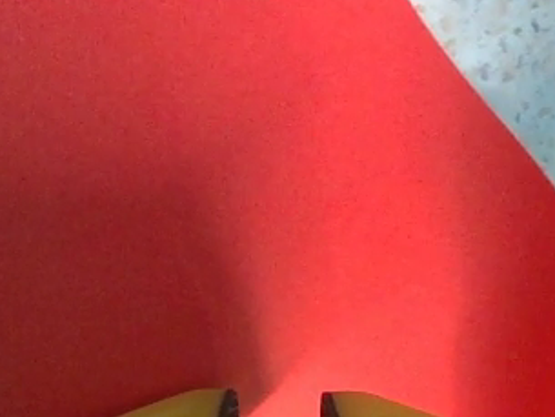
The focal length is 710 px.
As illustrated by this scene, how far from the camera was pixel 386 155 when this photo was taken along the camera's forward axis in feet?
0.351

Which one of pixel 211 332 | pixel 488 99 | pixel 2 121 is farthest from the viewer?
pixel 488 99

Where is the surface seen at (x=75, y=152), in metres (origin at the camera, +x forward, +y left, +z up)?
(0.080, 0.023, 0.006)

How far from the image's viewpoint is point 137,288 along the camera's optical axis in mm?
88

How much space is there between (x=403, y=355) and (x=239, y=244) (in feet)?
0.131

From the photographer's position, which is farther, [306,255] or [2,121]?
[306,255]

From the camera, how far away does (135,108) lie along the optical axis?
0.083 meters

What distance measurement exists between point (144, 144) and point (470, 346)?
0.073m

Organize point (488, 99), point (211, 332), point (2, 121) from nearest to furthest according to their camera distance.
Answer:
point (2, 121) < point (211, 332) < point (488, 99)

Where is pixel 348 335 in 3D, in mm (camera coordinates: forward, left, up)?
(110, -11, -19)

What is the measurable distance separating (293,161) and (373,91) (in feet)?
0.055

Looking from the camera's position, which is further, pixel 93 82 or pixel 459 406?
pixel 459 406

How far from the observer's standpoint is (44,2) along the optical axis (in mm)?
74

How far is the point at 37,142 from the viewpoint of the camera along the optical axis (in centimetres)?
7.7

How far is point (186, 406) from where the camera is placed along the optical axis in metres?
0.084

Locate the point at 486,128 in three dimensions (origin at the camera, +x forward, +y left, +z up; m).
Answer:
(0.118, -0.035, 0.013)

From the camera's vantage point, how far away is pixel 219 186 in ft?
0.301

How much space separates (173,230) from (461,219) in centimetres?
5.3

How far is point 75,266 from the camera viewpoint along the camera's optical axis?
3.25 inches

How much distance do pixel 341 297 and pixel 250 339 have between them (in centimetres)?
1.7

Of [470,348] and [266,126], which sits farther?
[470,348]

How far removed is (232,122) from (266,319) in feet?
0.094

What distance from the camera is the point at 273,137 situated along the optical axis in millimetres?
95
